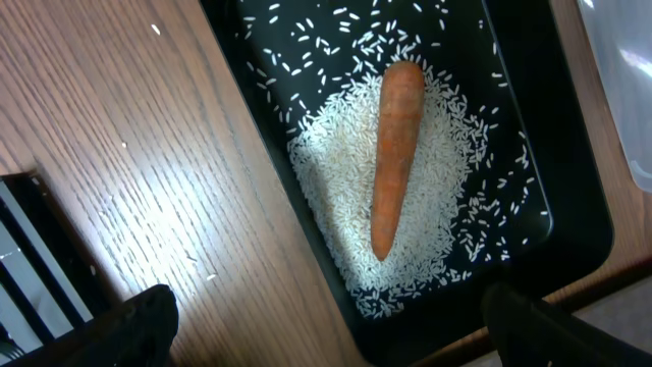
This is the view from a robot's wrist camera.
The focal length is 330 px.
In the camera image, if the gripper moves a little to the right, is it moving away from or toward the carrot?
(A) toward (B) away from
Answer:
A
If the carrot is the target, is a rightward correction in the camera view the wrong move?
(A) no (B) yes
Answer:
A
